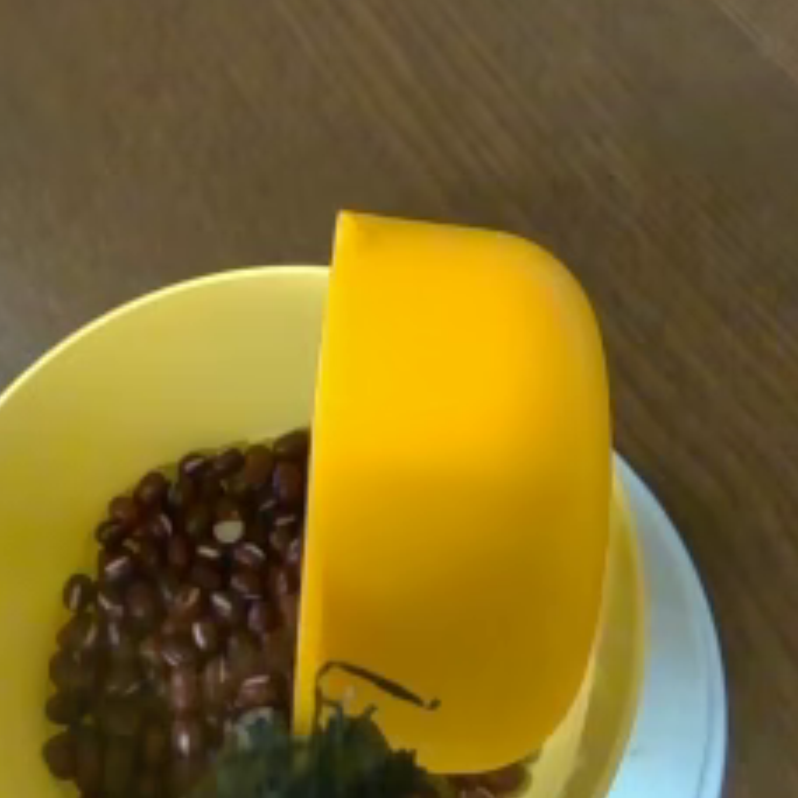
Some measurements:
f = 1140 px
[request] Tell me how long the bright yellow handled scoop at (456,491) is, end to end. Use inches.
[reply] Roughly 2.4 inches
[request] I'd like the distance from the camera to the bowl at (176,376). Use inches.
[reply] Roughly 8.6 inches
[request] Find the depth of the bright yellow handled scoop at (456,491). Use inches.
[reply] Roughly 4.7 inches
